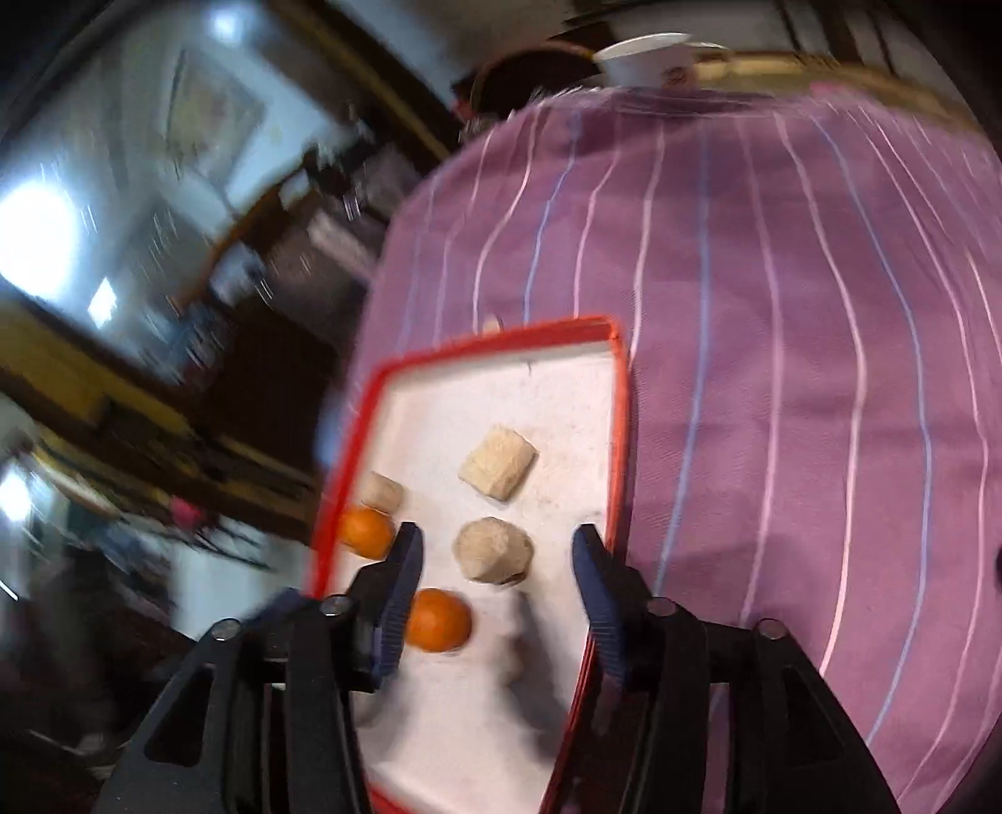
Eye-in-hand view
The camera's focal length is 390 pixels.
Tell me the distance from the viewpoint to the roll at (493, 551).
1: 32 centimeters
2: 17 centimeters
2: 17 centimeters
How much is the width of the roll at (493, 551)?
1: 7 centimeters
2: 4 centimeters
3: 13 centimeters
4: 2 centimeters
2: 4 centimeters
